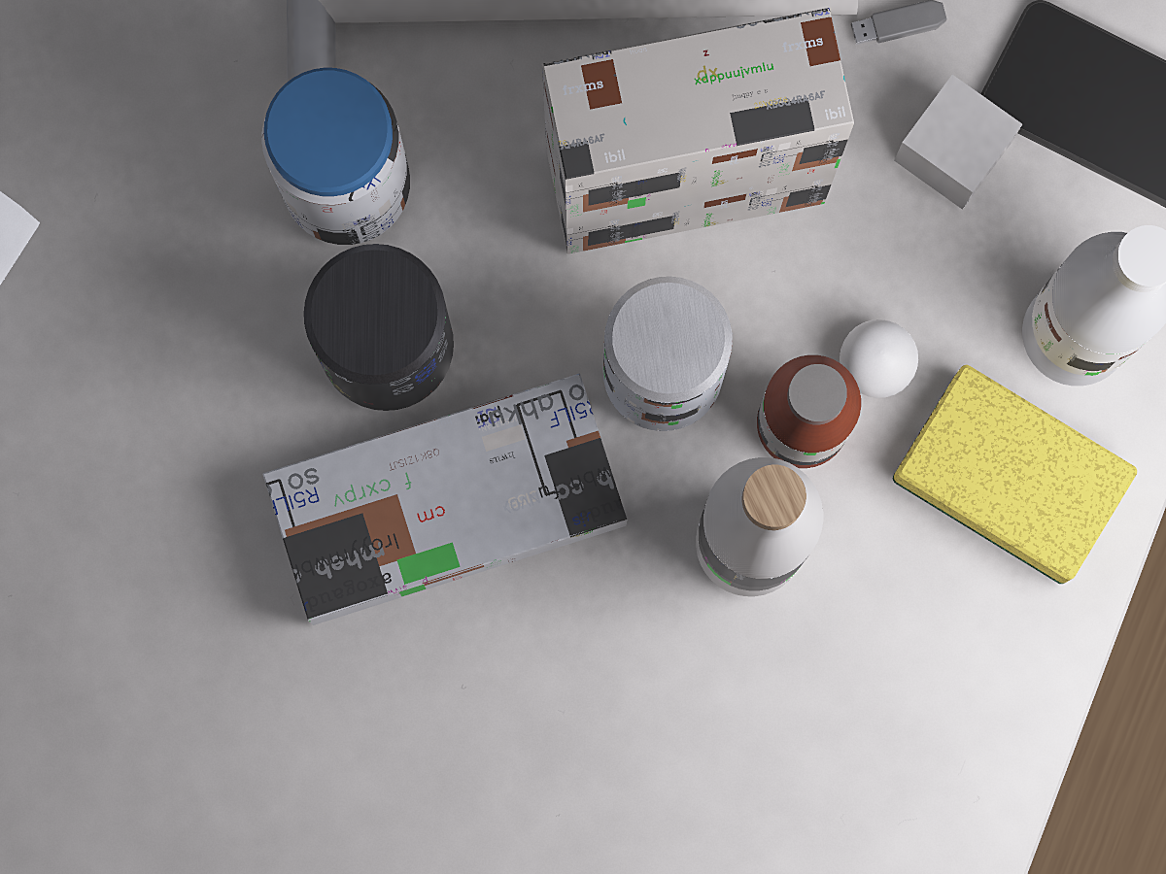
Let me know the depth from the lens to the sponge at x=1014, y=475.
I'd say 5.7 ft.

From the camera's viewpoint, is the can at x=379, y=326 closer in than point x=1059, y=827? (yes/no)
yes

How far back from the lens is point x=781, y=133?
About 5.2 ft.

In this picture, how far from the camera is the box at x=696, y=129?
Roughly 5.2 ft from the viewpoint.

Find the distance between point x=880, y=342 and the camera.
5.7 ft or so.

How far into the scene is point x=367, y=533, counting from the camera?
Estimated at 5.7 ft.

